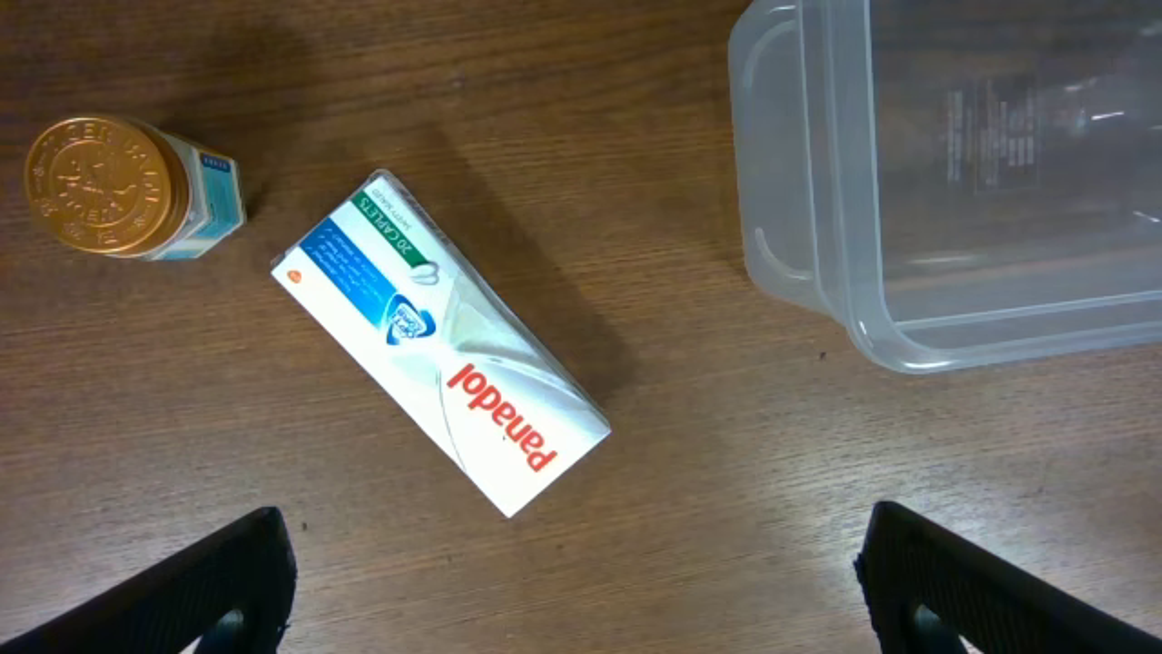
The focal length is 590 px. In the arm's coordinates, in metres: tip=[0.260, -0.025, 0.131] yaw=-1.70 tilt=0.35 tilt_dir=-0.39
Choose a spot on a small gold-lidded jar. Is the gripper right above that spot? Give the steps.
Small gold-lidded jar: pixel (111, 186)
Spot straight below the gripper: (550, 385)
Offset right in the image ≈ -0.124 m
Offset up in the image ≈ 0.064 m
Image right, in the arm's axes = (cos(yaw), sin(yaw)) = (cos(-1.70), sin(-1.70)) = (-0.129, -0.992)
Image up, in the arm's axes = (-sin(yaw), cos(yaw)) = (0.992, -0.129)
Move = offset right × image right + offset up × image up = -0.124 × (-0.129, -0.992) + 0.064 × (0.992, -0.129) = (0.079, 0.115) m
Target = tip + move = (0.260, -0.025) + (0.079, 0.115) = (0.339, 0.090) m
Length of the move = √(0.079² + 0.115²) = 0.140 m
Lined up (within 0.02 m)? 0.140 ≥ 0.02, so no
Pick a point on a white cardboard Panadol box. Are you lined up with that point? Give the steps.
White cardboard Panadol box: pixel (445, 346)
Spot straight below the gripper: (550, 385)
Offset right in the image ≈ -0.036 m
Offset up in the image ≈ 0.014 m
Image right, in the arm's axes = (cos(yaw), sin(yaw)) = (cos(-1.70), sin(-1.70)) = (-0.129, -0.992)
Image up, in the arm's axes = (-sin(yaw), cos(yaw)) = (0.992, -0.129)
Move = offset right × image right + offset up × image up = -0.036 × (-0.129, -0.992) + 0.014 × (0.992, -0.129) = (0.019, 0.034) m
Target = tip + move = (0.260, -0.025) + (0.019, 0.034) = (0.279, 0.009) m
Length of the move = √(0.019² + 0.034²) = 0.039 m
Lined up (within 0.02 m)? 0.039 ≥ 0.02, so no
